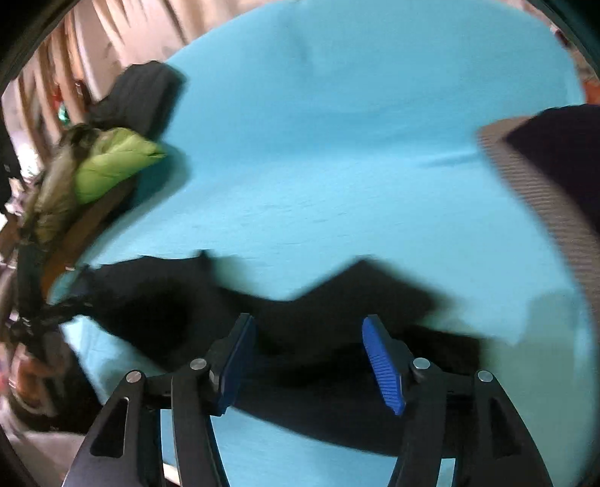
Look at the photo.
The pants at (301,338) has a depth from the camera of 208 millimetres.
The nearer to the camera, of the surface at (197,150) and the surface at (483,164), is the surface at (483,164).
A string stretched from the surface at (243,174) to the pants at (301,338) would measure 486 millimetres.
